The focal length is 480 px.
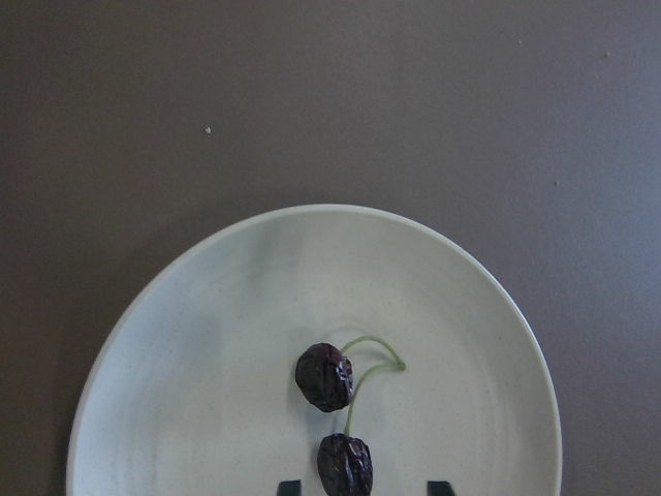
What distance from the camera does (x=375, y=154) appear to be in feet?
0.775

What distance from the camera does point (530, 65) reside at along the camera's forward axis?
0.883ft

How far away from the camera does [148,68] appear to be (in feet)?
0.698

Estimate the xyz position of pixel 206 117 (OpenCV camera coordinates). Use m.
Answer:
(-0.056, -0.060, 0.217)

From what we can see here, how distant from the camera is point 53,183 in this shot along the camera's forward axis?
0.196 m

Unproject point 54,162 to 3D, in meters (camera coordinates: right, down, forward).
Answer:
(-0.114, -0.036, 0.197)

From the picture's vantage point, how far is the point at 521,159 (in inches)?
10.19

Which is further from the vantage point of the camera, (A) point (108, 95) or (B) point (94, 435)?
(A) point (108, 95)

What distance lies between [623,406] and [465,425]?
0.100m

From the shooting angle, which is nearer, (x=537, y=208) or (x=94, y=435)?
(x=94, y=435)

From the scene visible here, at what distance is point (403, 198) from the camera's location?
23.7cm

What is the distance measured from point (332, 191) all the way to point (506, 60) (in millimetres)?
129

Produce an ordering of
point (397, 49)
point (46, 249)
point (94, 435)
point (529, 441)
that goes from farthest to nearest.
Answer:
point (397, 49) > point (529, 441) > point (46, 249) > point (94, 435)

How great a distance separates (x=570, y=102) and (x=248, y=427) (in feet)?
0.799

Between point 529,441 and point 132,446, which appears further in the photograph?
point 529,441

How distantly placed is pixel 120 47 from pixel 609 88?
26.7cm

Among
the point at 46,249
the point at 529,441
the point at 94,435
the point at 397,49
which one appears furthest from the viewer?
the point at 397,49

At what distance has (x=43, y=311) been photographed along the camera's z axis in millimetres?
188

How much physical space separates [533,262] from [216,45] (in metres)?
0.191

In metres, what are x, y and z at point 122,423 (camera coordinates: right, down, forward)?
(-0.076, 0.063, 0.176)

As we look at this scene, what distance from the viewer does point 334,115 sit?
233 mm

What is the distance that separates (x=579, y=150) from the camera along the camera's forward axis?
27.0cm

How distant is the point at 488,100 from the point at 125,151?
18.4cm
